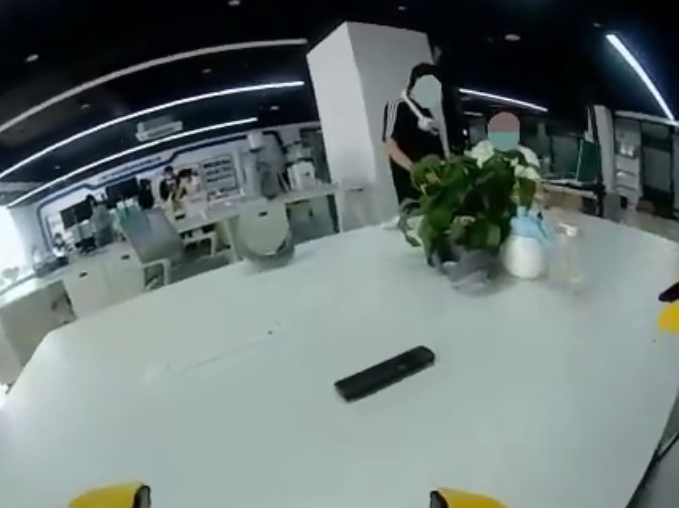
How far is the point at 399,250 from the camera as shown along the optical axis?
3.202 ft

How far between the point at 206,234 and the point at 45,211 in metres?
4.291

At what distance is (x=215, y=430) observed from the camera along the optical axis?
36.2 cm

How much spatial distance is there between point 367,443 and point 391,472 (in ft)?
0.162

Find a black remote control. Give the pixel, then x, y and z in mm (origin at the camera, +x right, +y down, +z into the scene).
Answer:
[386,373], at (67, 159, 433)

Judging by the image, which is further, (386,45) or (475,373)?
(386,45)

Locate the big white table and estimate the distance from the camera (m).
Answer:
[244, 440], 0.344 m

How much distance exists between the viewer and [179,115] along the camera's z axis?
4775 mm

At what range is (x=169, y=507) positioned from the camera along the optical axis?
243mm

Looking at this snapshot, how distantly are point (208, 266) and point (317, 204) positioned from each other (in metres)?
1.670

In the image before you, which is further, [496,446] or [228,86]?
[228,86]

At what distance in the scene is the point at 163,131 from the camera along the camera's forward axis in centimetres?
481.0

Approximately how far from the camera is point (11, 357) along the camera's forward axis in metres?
1.810

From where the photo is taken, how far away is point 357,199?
3373 mm

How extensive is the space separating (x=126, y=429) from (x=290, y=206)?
2.844m

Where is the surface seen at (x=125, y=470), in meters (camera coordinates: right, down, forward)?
(-0.263, 0.260, 0.288)

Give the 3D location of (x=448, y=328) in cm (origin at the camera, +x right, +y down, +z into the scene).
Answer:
(18.6, 11.8, 53.6)

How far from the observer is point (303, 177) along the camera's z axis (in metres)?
3.607

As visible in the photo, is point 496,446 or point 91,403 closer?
point 496,446
